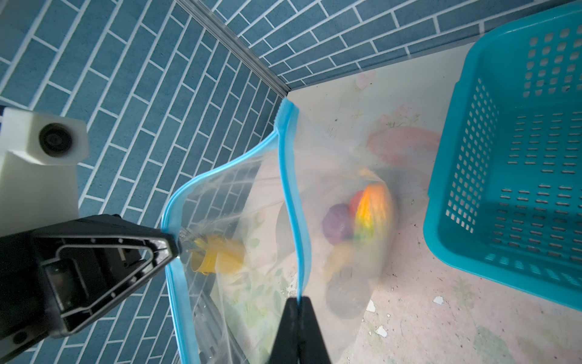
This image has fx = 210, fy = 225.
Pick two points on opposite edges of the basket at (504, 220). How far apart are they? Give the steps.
Real size ≈ 26.4 cm
Edges: (502, 26), (502, 283)
Size in the image = 283 - 26 = 257 px
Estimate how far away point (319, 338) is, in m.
0.069
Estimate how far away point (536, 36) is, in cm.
22.4
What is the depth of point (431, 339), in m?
0.273
